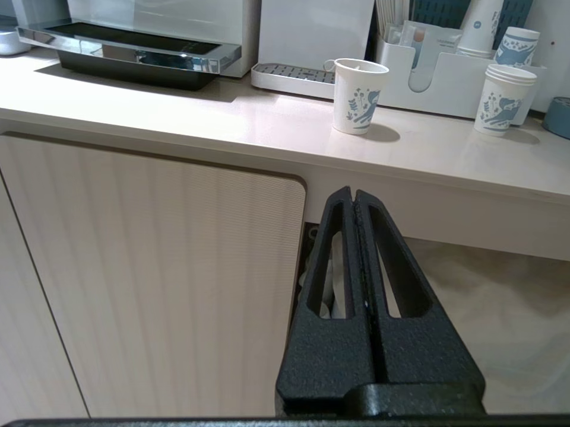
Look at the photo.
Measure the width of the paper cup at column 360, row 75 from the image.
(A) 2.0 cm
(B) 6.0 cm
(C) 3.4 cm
B
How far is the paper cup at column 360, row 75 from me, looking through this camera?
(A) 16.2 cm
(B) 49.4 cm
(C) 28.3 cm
B
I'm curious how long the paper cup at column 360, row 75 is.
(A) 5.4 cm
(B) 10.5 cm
B
